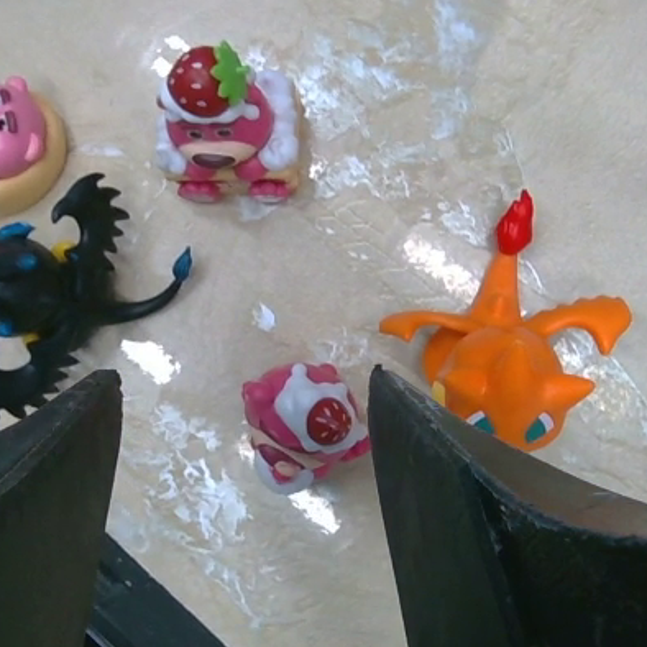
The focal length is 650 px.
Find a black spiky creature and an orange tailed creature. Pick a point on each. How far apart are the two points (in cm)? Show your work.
Black spiky creature: at (38, 304), depth: about 22.4 cm
Orange tailed creature: at (514, 353), depth: about 17.9 cm
Gap across the image: about 14.7 cm
Depth gap = 22.4 - 17.9 = 4.5 cm
Total distance = sqrt(gap across the image^2 + depth gap^2) = sqrt(14.7^2 + 4.5^2) = 15.4 cm
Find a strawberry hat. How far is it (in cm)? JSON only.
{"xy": [197, 81], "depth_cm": 19.1}
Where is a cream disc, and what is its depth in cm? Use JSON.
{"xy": [22, 191], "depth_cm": 26.3}
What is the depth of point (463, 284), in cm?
23.8
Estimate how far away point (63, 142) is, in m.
0.27
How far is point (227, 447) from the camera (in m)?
0.25
